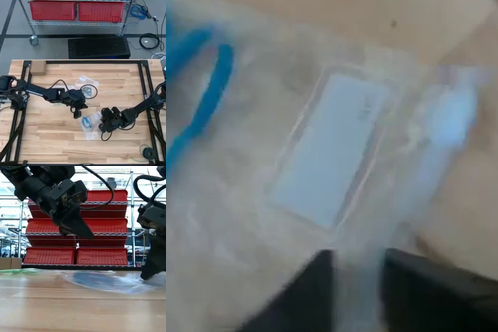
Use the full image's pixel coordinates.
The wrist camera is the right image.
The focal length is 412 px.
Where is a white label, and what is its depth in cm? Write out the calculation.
Pixel: (328, 147)
Opposite edges: (299, 216), (362, 80)
Size in the image = √((362 − 299)² + (216 − 80)²) = 150 px
Real size ≈ 4.7 cm
Depth = focal length × real size ÷ size in the image = 412 × 4.7 ÷ 150 = 12.9 cm
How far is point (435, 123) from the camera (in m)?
0.120
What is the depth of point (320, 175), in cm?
12.4
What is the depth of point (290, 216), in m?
0.123
